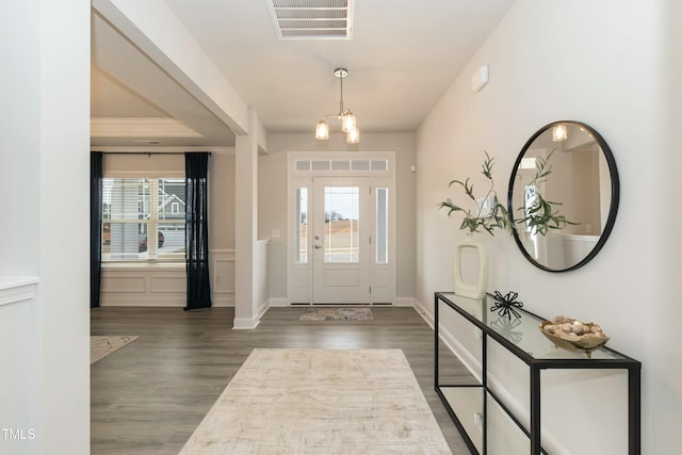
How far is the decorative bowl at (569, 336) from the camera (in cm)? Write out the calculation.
Edges: (540, 324), (605, 344)
True size ≈ 26.3 cm
Apparent size = √((605 − 540)² + (344 − 324)²) = 68 px
Focal length ≈ 350 px
Depth = focal length × true size / apparent size = 350 × 26.3 / 68 = 135.4 cm
